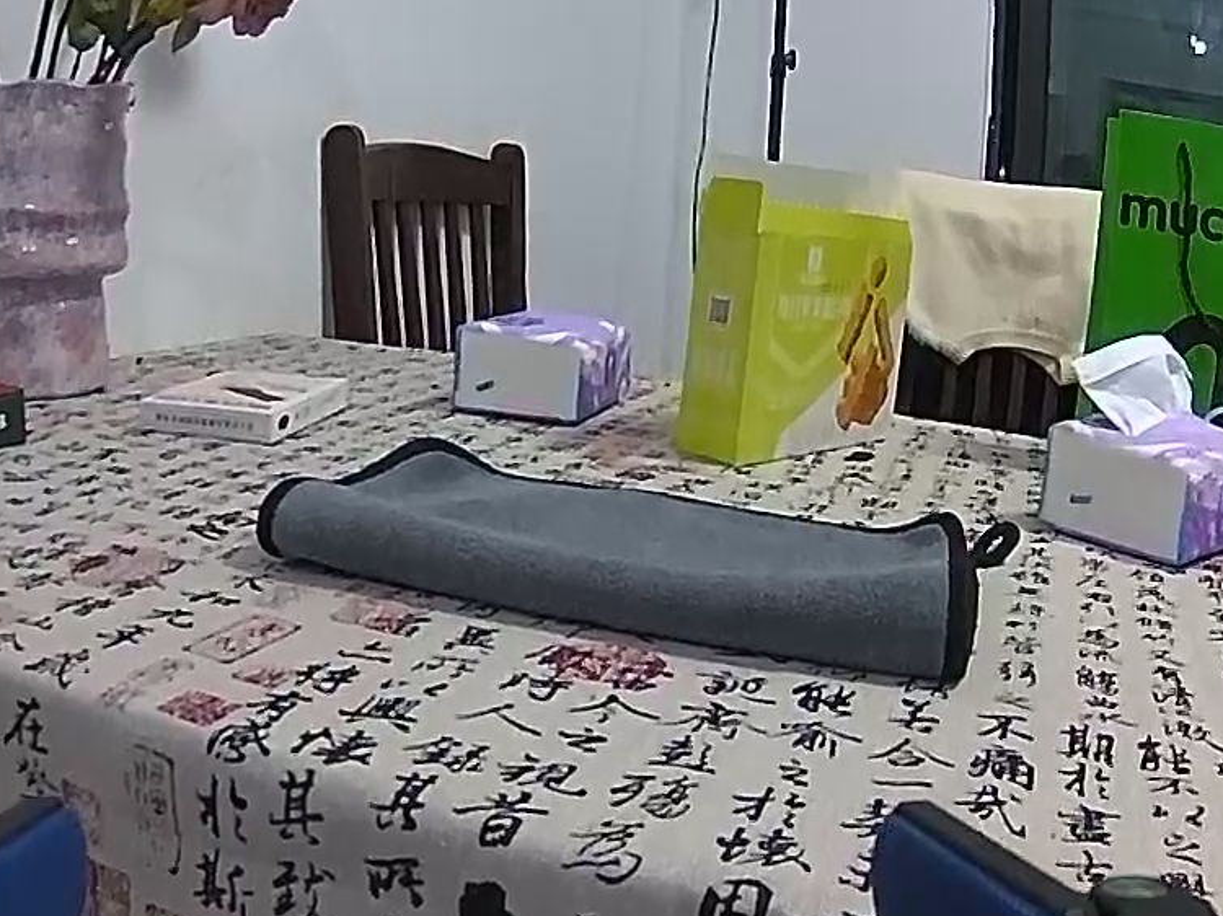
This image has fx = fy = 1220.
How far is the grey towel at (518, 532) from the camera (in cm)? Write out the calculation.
Real size ≈ 29.8 cm
Edge pixels: (270, 494), (976, 604)
Size in the image = √((976 − 270)² + (604 − 494)²) = 715 px
Distance = focal length × real size / size in the image = 1220 × 29.8 / 715 = 50.8 cm
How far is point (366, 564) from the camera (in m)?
0.51
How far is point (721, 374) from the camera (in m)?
0.78
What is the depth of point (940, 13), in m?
2.07
